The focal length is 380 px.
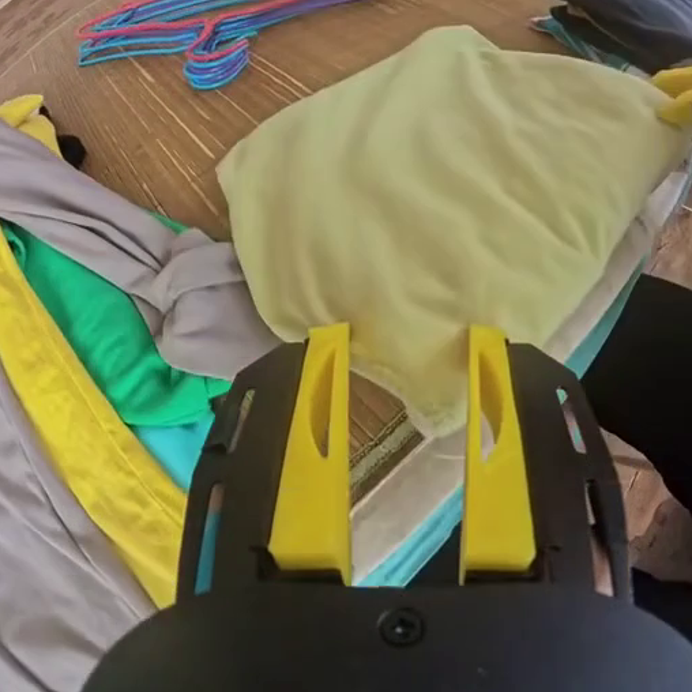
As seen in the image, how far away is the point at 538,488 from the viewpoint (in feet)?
0.222

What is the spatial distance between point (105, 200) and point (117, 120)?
18.0 cm

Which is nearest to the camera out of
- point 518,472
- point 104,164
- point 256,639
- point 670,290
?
point 256,639

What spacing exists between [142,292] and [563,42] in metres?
0.562

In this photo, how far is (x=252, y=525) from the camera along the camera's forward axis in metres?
0.071

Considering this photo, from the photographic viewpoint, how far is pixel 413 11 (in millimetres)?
389

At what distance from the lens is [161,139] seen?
1.112ft

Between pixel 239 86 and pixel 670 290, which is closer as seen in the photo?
pixel 670 290

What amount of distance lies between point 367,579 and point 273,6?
552mm

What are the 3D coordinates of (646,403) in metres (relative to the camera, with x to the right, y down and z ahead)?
(0.243, 0.052, 0.252)

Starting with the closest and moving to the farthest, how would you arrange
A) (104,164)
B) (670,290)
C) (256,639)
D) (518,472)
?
(256,639) → (518,472) → (670,290) → (104,164)

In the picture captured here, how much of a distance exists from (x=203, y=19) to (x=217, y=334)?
382 mm

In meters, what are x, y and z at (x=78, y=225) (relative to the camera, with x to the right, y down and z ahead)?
(-0.213, -0.088, 0.258)

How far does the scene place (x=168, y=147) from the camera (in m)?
0.333

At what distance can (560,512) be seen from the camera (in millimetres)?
63

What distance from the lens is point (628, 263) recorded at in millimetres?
248

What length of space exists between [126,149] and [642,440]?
572 millimetres

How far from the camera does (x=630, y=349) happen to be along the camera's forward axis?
0.257 meters

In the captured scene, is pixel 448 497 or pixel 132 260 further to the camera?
pixel 132 260

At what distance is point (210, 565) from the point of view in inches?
2.57

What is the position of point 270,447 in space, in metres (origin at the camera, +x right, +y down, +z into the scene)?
(-0.017, 0.023, 0.086)

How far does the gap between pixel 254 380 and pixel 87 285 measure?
0.782 feet

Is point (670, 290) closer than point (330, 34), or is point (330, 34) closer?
point (670, 290)
